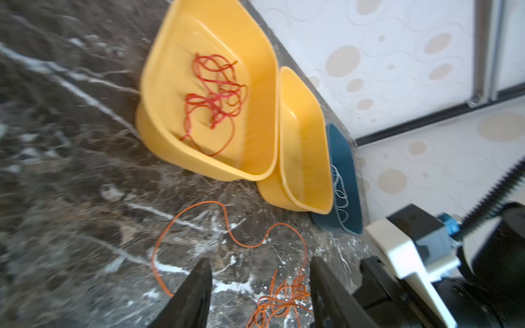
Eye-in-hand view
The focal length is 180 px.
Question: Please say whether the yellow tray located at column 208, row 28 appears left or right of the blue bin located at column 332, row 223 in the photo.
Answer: left

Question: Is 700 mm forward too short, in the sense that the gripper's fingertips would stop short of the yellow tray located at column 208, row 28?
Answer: nope

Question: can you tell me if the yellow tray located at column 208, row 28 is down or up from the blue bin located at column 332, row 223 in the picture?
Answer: up

